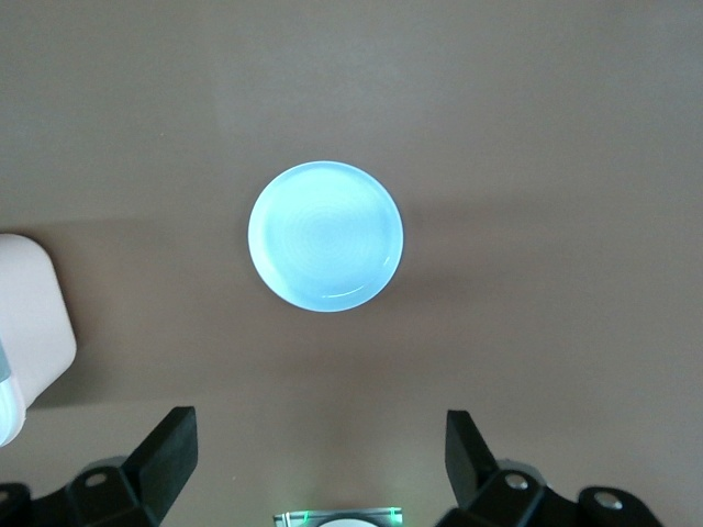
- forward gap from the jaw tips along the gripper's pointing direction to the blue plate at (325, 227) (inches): 14.3
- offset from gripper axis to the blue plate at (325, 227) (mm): 20 to the left, then 64 up
